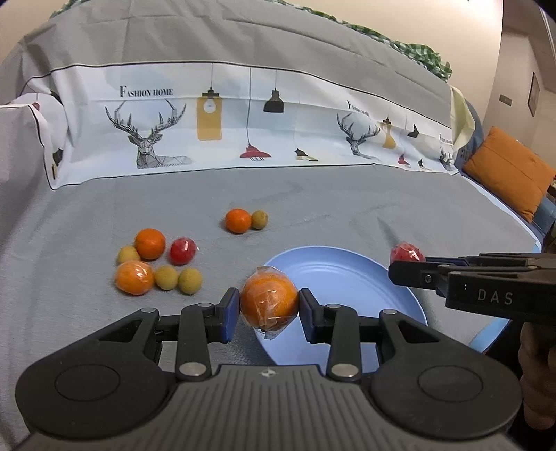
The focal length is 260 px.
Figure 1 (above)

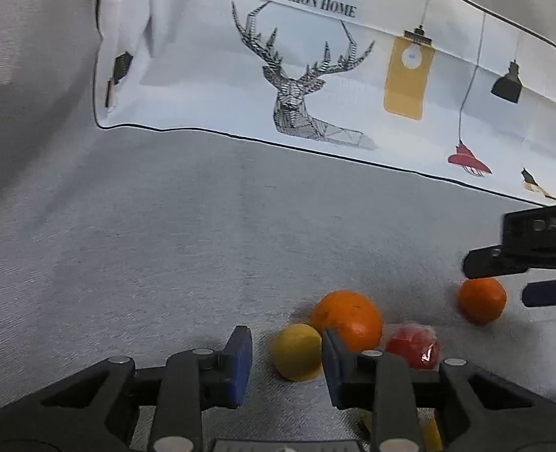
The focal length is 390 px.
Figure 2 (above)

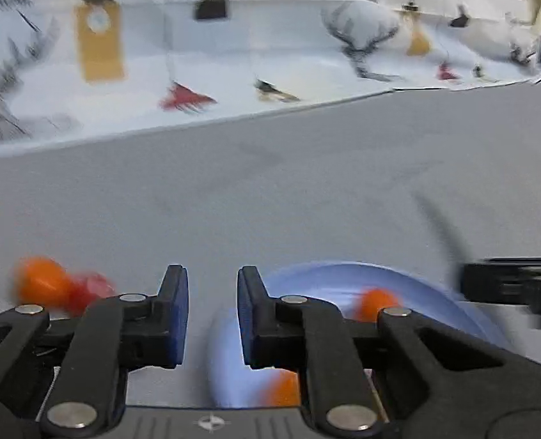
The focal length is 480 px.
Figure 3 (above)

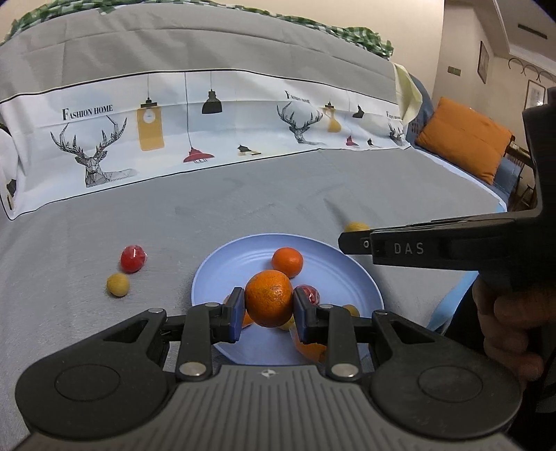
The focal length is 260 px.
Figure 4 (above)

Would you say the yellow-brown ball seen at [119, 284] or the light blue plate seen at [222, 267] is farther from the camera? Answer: the light blue plate
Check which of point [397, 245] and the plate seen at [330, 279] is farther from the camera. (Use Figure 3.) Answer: Probably point [397, 245].
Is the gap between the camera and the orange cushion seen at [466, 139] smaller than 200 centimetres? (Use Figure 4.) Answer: Yes
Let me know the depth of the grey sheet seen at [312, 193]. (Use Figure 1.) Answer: 49.9 centimetres.
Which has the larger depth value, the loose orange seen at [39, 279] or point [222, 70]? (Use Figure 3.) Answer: I'd go with point [222, 70].
